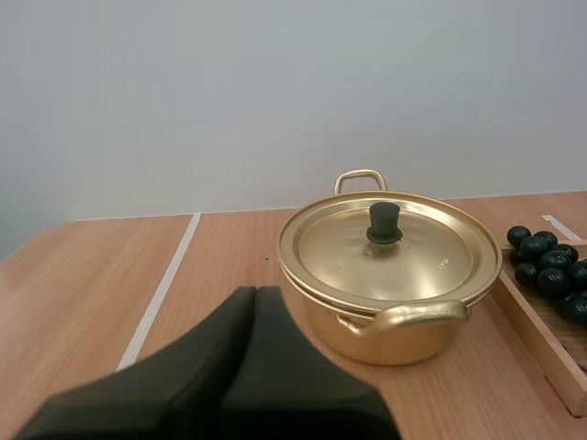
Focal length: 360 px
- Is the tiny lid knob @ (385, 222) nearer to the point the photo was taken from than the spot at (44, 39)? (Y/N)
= Y
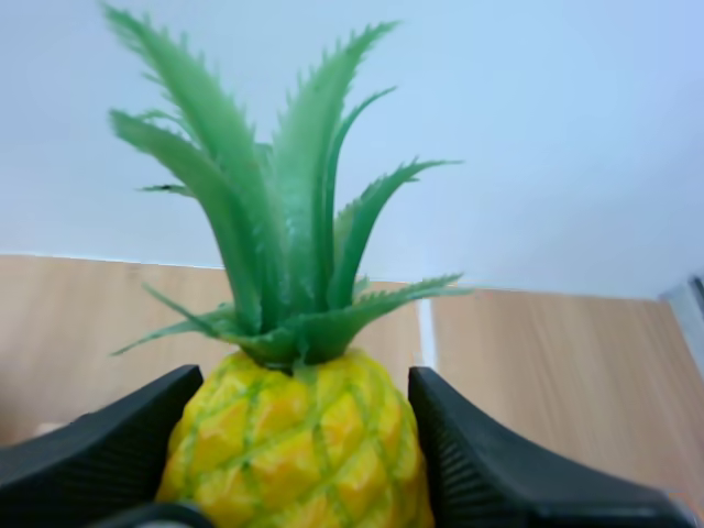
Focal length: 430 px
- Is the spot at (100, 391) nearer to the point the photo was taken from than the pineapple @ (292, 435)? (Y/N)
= N
